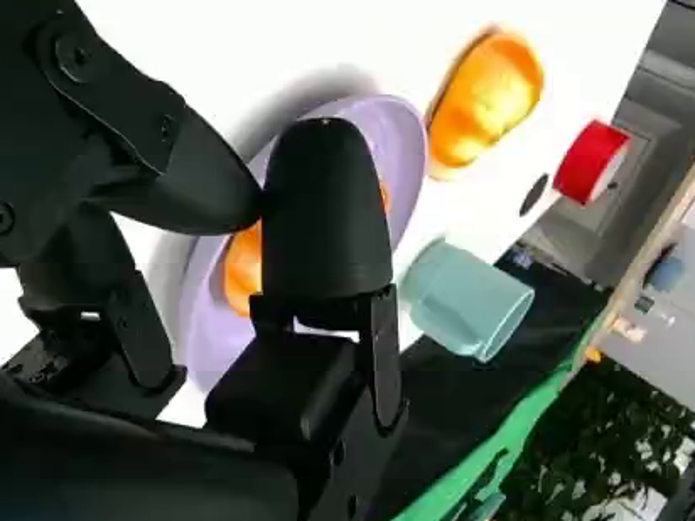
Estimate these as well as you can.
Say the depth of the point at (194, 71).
0.261 m
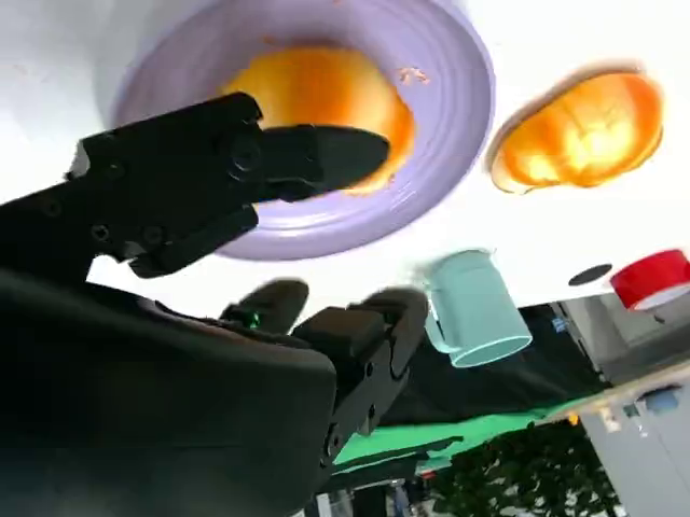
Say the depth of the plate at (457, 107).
0.231 m
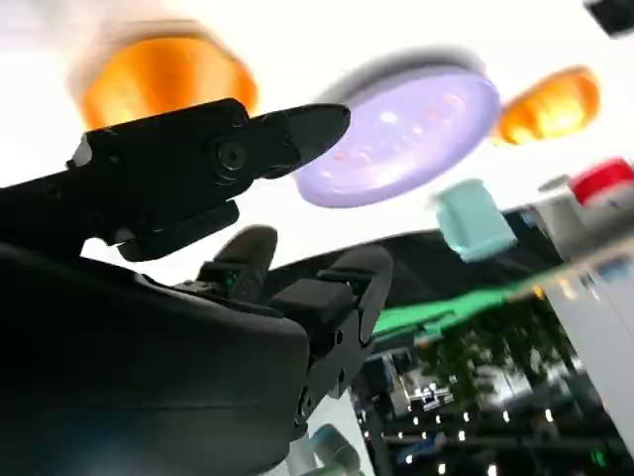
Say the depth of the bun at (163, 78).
0.214 m
